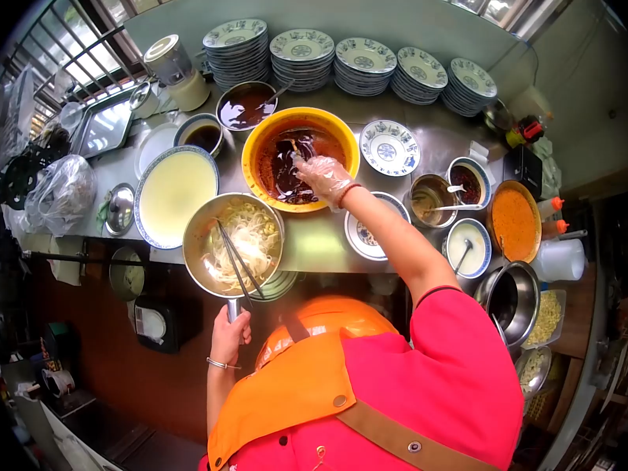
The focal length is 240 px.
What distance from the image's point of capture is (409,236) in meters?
0.393

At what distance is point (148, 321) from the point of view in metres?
0.954

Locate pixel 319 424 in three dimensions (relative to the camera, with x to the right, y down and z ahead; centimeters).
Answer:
(0.3, 17.7, 17.5)

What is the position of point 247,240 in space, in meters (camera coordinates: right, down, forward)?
(-0.140, 0.011, 0.498)

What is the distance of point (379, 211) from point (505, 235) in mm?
530

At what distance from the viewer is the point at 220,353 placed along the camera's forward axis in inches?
14.62

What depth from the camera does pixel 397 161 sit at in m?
0.708

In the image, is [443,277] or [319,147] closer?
[443,277]

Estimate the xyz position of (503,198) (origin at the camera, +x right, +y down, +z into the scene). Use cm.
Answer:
(64.0, -12.8, 62.6)

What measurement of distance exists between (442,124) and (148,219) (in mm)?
1075

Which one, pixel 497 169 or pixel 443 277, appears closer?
pixel 443 277

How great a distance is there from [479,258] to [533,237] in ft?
1.040

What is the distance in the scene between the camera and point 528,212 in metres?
0.627

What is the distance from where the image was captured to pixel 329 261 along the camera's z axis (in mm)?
1015

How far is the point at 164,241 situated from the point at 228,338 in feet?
1.133

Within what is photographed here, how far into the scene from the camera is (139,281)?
125.9 centimetres

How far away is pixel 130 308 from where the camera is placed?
3.956 feet

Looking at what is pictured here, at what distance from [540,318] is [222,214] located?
1.136 metres

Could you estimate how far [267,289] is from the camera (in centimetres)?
110.5

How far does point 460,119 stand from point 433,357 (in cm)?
96.4
